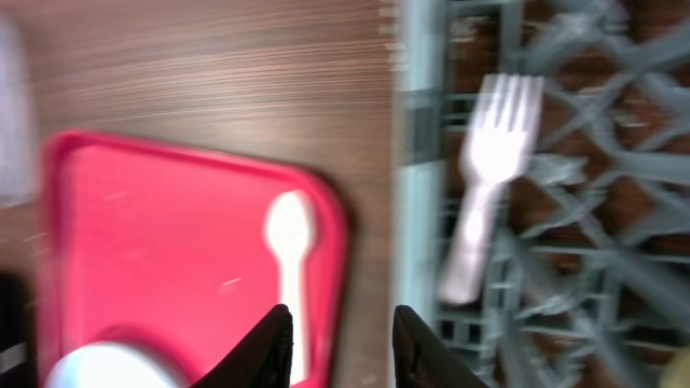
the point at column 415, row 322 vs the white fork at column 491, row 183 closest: The point at column 415, row 322
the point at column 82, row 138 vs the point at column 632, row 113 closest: The point at column 632, row 113
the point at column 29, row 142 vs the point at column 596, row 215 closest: The point at column 596, row 215
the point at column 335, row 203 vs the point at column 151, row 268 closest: The point at column 335, row 203
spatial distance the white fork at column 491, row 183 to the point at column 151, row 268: 29.7 cm
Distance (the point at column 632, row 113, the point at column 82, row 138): 41.4 cm
